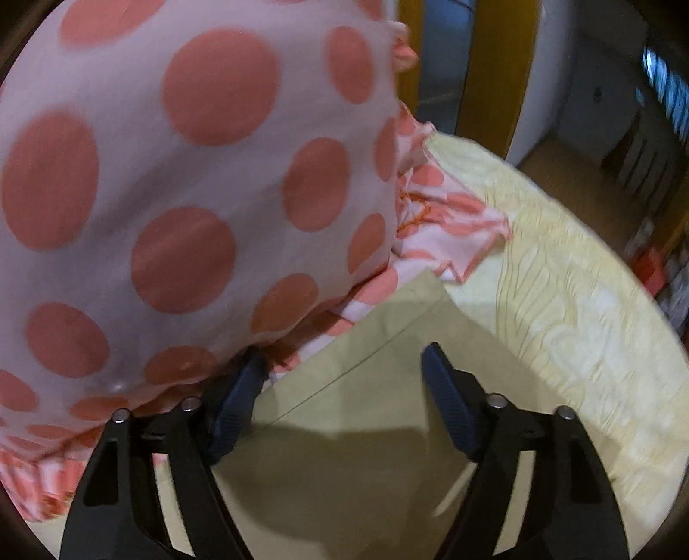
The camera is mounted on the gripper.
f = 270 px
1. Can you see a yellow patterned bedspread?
Yes
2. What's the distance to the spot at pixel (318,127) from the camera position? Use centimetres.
6.8
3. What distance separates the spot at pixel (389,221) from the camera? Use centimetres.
11.8
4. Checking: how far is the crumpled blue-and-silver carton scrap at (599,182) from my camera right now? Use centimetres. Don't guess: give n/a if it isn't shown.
n/a
